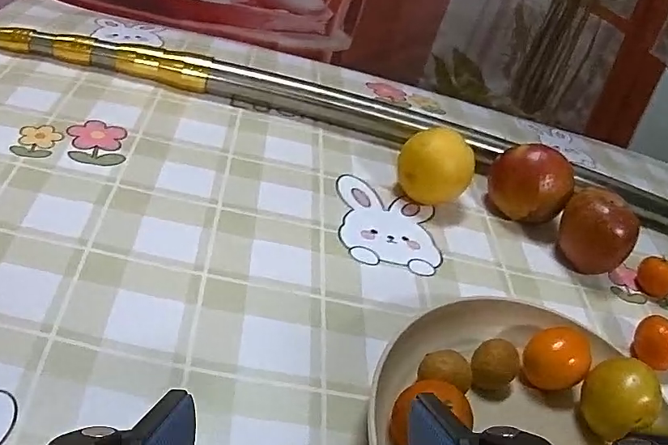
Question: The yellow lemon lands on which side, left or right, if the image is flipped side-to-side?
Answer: Left.

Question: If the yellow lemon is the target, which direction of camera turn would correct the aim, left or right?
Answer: Right.

